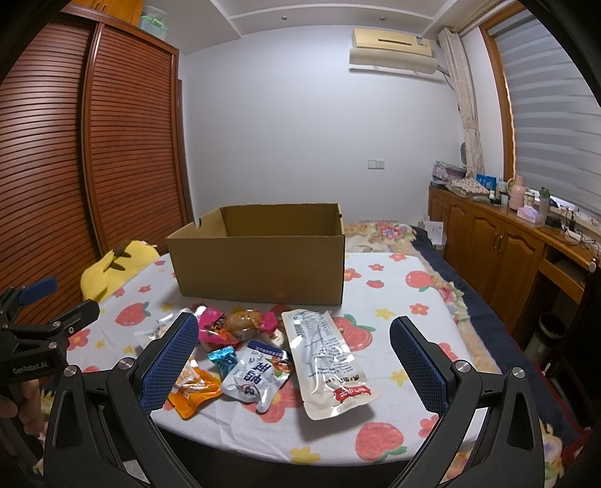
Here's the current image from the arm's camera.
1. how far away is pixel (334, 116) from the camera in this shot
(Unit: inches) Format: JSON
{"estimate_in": 75.3}
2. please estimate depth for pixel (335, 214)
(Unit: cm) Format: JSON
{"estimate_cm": 53.0}
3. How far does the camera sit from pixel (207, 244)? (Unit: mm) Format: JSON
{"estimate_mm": 351}
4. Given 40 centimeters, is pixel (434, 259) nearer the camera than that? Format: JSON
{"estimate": false}
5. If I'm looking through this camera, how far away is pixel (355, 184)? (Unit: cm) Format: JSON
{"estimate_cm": 215.0}
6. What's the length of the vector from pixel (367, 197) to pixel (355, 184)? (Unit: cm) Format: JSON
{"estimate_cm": 17.5}
